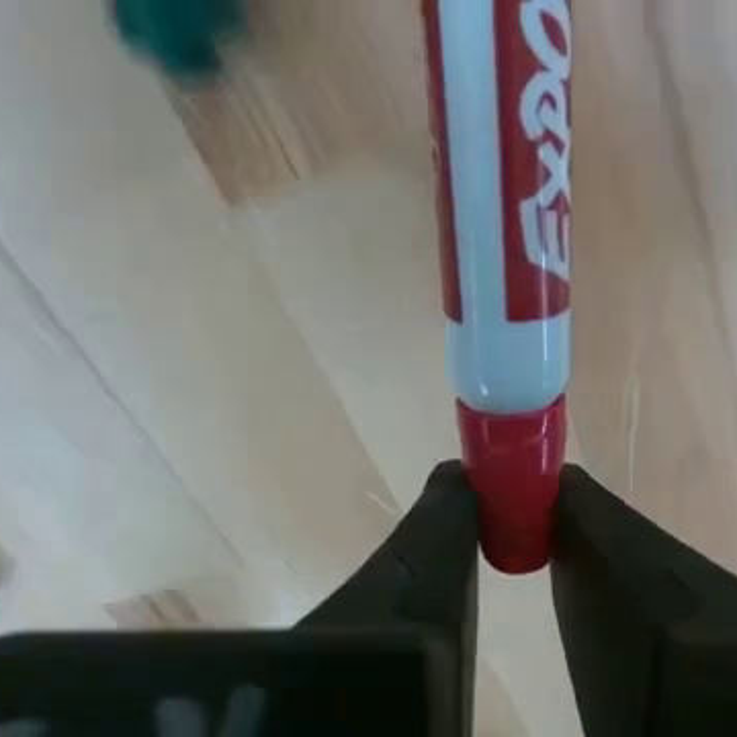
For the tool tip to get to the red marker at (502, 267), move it 4 mm to the left, 39 mm up and 16 mm back.
